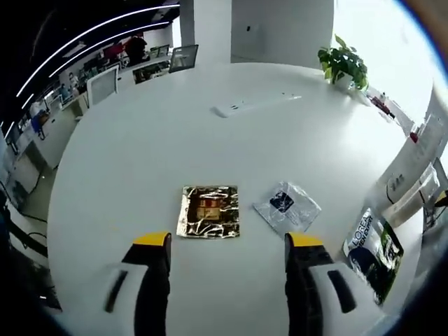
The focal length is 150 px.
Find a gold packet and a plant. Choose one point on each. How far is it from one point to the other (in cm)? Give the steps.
Gold packet: pixel (208, 215), depth ≈ 14.9 cm
Plant: pixel (333, 66), depth ≈ 52.1 cm
Difference in the image plane ≈ 88.7 cm
Depth difference = 52.1 − 14.9 = 37.2 cm
Straight-line distance = √(difference in the image plane² + depth difference²) = √(88.7² + 37.2²) = 96.2 cm
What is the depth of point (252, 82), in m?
0.446
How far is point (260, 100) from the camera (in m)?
0.336
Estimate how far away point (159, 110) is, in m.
0.309
